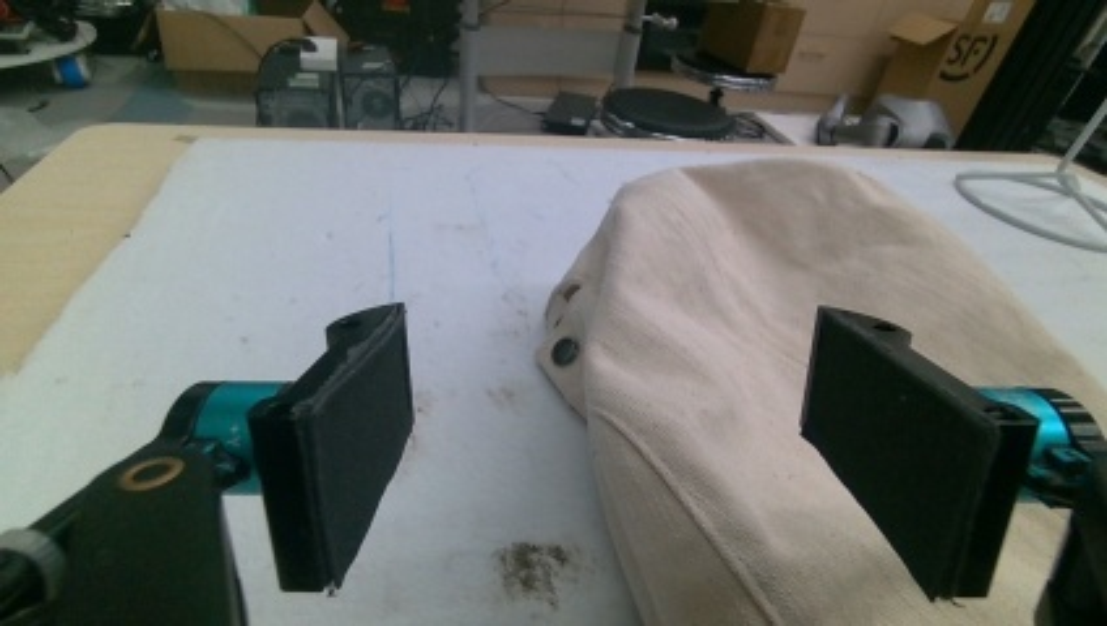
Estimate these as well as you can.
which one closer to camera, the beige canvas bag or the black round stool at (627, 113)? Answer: the beige canvas bag
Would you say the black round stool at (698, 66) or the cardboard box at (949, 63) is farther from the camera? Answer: the cardboard box
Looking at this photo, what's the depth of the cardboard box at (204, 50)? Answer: 80.8 inches
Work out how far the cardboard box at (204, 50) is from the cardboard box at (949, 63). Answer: 120.6 inches
